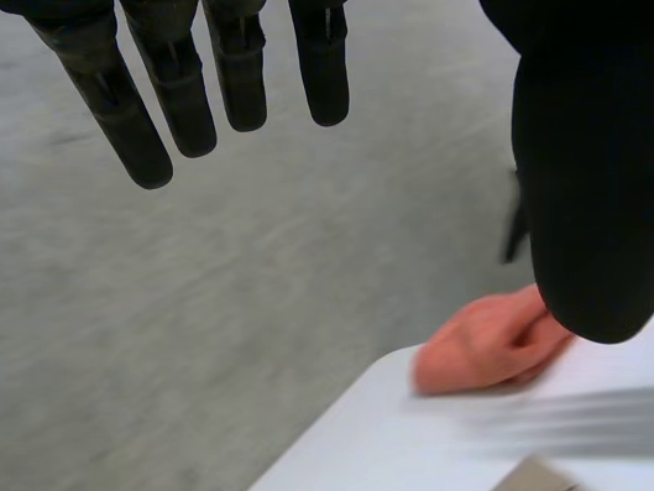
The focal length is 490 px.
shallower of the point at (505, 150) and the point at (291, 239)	the point at (291, 239)
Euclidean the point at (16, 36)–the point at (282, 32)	55 cm
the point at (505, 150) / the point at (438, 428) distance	133 cm
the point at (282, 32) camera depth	109 cm
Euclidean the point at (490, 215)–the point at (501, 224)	6 cm
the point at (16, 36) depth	70 cm
